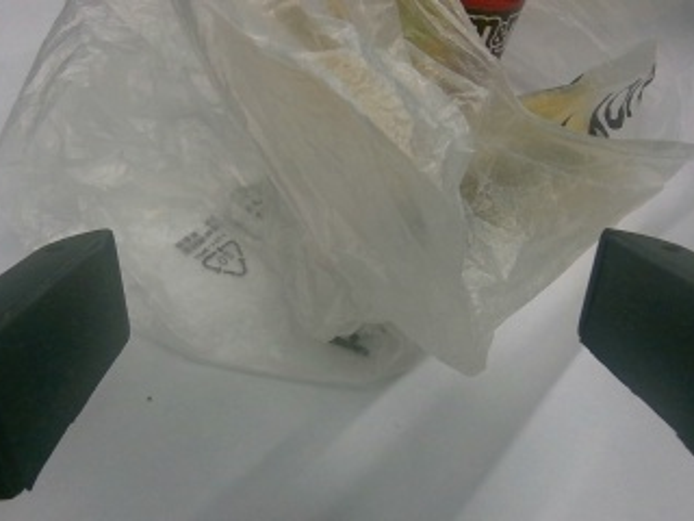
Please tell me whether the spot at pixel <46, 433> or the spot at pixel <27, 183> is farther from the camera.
The spot at pixel <27, 183>.
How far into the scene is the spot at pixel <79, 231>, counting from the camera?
170 mm.
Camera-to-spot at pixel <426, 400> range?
158 mm.
